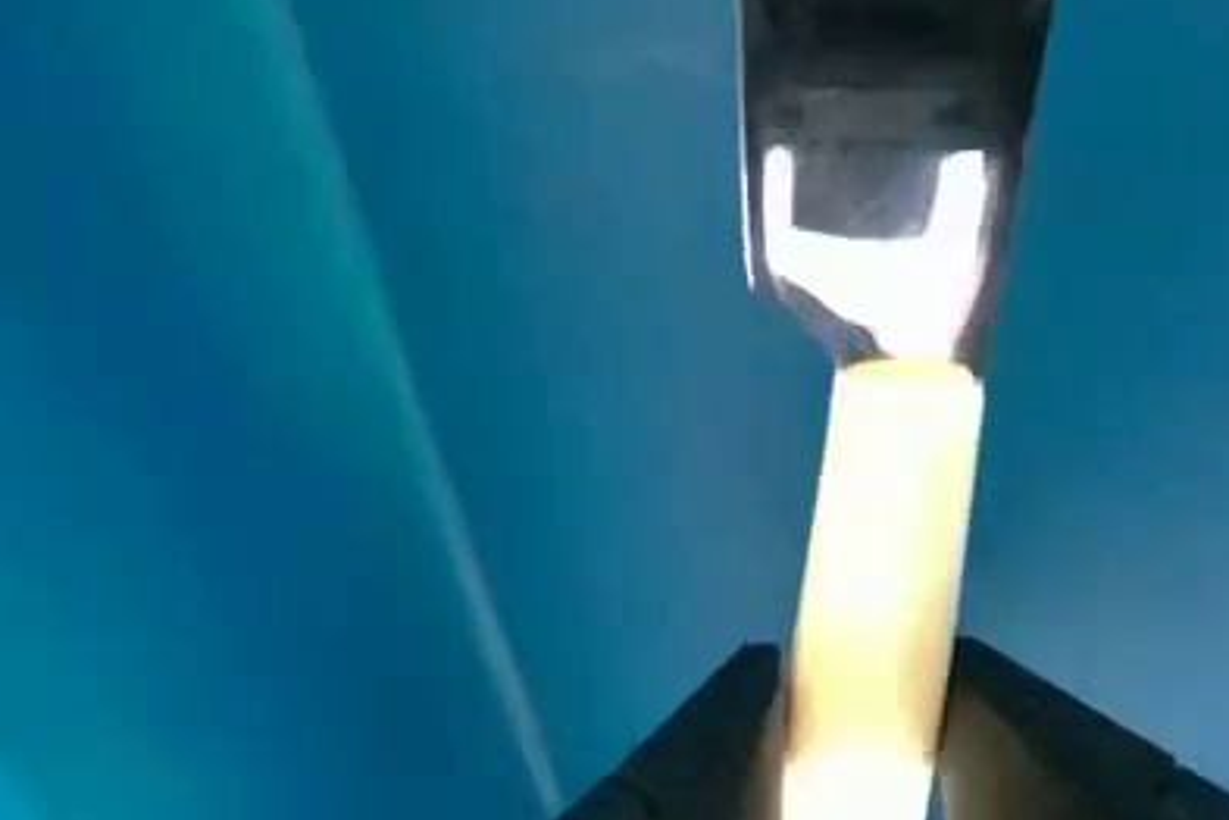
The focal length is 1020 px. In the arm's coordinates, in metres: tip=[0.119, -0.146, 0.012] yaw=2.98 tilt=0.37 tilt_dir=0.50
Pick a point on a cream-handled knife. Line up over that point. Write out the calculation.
Cream-handled knife: pixel (874, 521)
Going straight down, the gripper lands at: (849, 675)
Offset right in the picture: about 0.001 m
Offset up in the picture: about 0.023 m
Picture right, in the arm's axes = (cos(yaw), sin(yaw)) = (cos(2.98), sin(2.98)) = (-0.987, 0.161)
Picture up, in the arm's axes = (-sin(yaw), cos(yaw)) = (-0.161, -0.987)
Move = offset right * picture right + offset up * picture up = 0.001 * (-0.987, 0.161) + 0.023 * (-0.161, -0.987) = (-0.005, -0.023) m
Goal = tip + move = (0.119, -0.146) + (-0.005, -0.023) = (0.114, -0.169) m
Length of the move = sqrt((-0.005)^2 + (-0.023)^2) = 0.024 m
Lined up already (within 0.02 m)? 0.024 >= 0.02, so no
